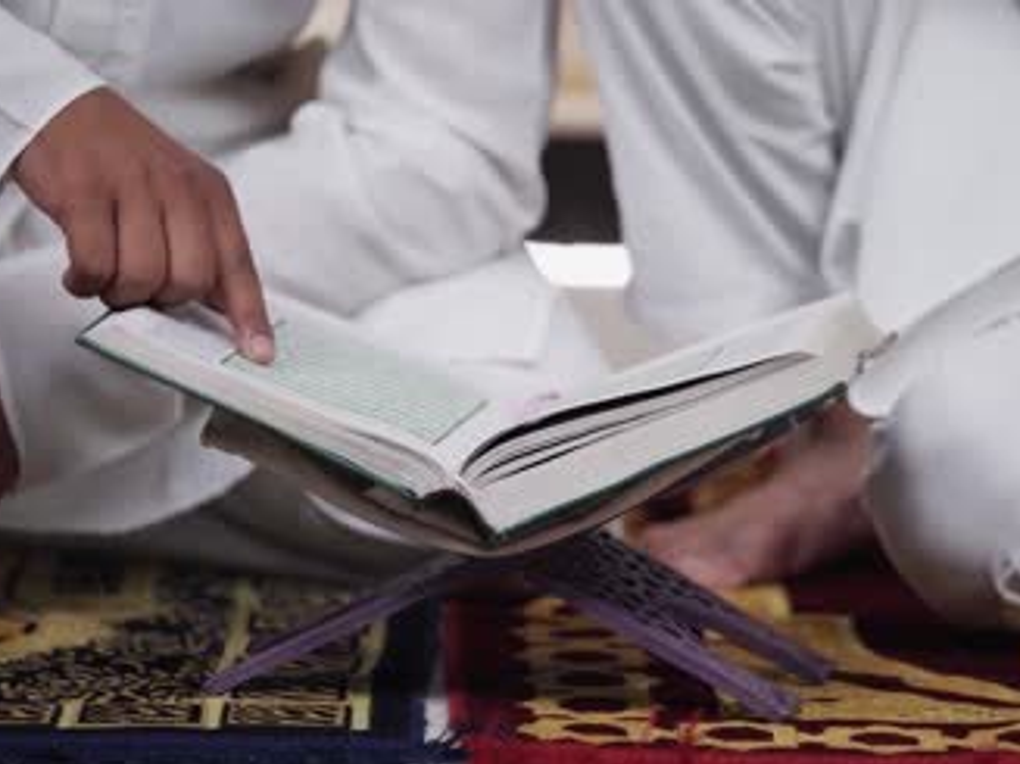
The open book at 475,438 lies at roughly 184.8 centimeters from the camera.
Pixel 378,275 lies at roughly 228.4 centimeters from the camera.
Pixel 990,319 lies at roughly 217.9 centimeters from the camera.
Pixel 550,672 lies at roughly 202.8 centimeters from the camera.
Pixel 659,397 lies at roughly 184.4 centimeters from the camera.
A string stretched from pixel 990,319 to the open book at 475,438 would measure 43.0 centimeters.
